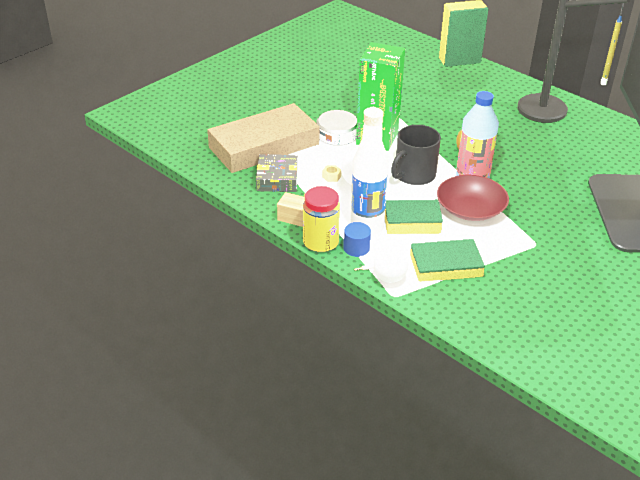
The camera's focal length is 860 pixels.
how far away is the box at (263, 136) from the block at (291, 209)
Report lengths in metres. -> 0.22
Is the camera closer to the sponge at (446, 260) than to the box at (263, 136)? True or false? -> true
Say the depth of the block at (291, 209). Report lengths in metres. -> 1.50
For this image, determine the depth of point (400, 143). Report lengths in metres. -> 1.58
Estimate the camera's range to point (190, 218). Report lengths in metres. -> 2.83
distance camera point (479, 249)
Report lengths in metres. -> 1.48
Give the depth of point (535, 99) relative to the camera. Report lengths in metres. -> 1.83
